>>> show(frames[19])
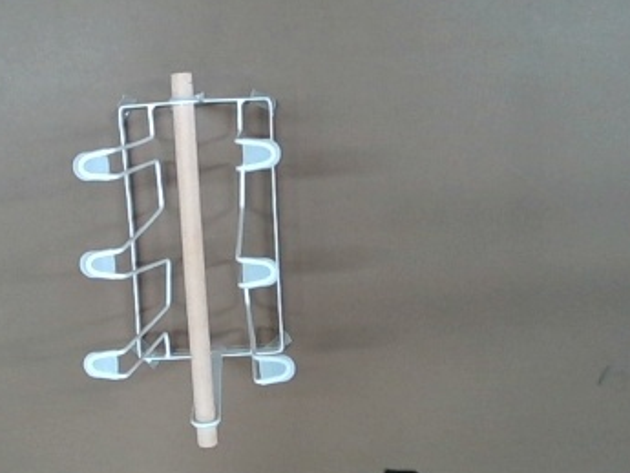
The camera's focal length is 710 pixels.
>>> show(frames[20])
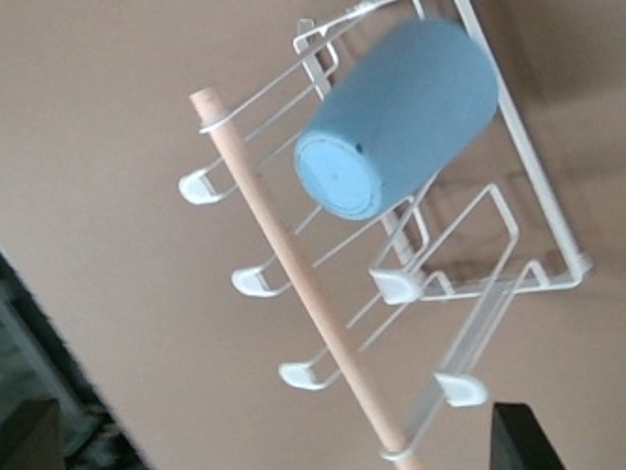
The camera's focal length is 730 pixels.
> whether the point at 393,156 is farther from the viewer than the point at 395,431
no
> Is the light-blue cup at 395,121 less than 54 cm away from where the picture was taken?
yes
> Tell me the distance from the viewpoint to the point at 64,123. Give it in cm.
72.8 cm
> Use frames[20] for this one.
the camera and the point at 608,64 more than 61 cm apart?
no
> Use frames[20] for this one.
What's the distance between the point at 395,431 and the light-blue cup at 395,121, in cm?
18.1 cm
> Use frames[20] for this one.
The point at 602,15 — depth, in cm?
39.9 cm
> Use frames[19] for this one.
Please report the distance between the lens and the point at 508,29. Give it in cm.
63.1 cm
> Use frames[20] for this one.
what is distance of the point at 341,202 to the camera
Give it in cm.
36.1 cm
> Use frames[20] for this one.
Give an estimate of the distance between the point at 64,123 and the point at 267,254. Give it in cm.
25.1 cm
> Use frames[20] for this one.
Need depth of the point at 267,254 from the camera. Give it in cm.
67.7 cm
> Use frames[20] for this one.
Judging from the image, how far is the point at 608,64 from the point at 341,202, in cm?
18.5 cm
